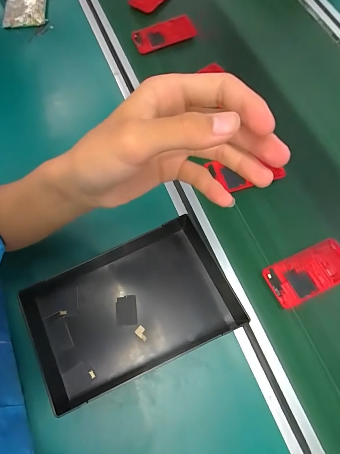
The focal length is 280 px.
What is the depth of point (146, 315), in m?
0.374
